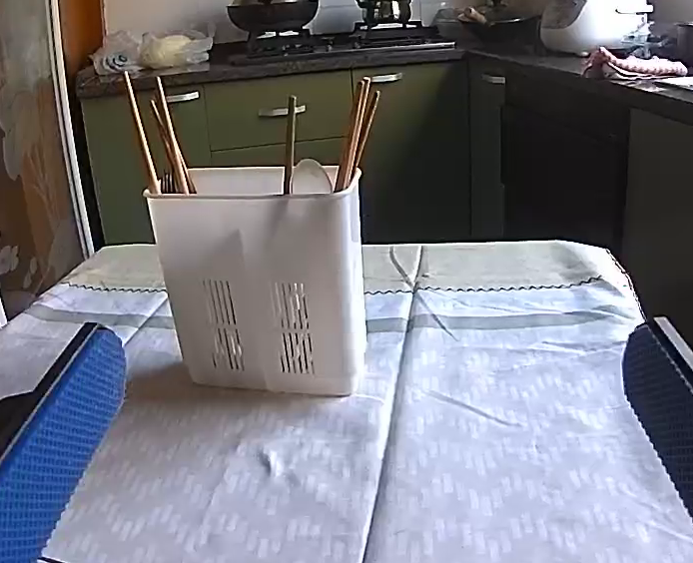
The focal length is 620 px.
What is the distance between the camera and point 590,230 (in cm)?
138.3

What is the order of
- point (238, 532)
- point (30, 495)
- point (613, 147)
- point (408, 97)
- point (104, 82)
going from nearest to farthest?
point (30, 495) < point (238, 532) < point (613, 147) < point (104, 82) < point (408, 97)

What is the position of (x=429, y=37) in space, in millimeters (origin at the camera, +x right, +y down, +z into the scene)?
(300, -869, 2072)

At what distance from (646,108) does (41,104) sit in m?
1.49

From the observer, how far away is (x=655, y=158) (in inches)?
42.71

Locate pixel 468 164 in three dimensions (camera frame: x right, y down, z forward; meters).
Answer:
(0.424, -0.401, 2.078)

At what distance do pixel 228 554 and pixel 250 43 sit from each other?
78.81 inches

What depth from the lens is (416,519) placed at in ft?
1.11

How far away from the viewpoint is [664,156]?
1.05 meters

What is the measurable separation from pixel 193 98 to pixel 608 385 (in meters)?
1.67

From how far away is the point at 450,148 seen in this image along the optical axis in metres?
2.04

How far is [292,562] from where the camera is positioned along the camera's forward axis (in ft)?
1.04

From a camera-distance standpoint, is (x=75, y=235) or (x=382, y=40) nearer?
(x=75, y=235)

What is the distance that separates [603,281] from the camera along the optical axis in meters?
0.57

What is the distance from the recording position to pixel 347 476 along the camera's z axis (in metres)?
0.38

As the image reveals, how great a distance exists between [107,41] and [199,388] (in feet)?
6.01

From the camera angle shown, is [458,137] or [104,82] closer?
[104,82]

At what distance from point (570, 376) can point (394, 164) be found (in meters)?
1.66

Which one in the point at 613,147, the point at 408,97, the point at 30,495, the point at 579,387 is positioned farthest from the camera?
the point at 408,97

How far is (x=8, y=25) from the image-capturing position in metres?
1.21

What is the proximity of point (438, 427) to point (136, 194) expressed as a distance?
1.72m

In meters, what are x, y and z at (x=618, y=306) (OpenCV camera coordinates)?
(0.246, 0.031, 0.524)
